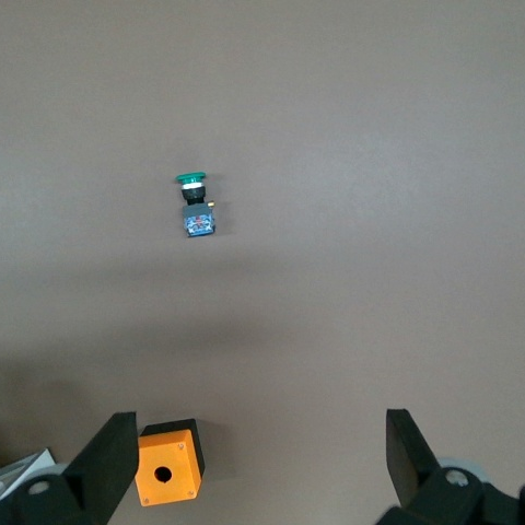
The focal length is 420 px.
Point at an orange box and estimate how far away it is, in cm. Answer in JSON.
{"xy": [172, 465], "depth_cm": 53.1}
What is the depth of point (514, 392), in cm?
58.7
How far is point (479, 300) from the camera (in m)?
0.57
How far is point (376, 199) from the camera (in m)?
0.55
